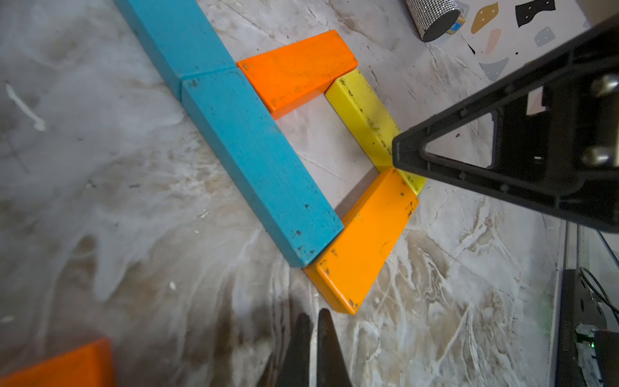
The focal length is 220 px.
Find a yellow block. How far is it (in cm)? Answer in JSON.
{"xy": [351, 95], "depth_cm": 13.8}
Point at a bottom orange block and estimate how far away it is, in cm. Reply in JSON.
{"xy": [82, 367], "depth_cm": 5.8}
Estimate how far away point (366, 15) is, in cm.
20.8
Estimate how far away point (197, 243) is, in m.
0.087
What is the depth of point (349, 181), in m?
0.136
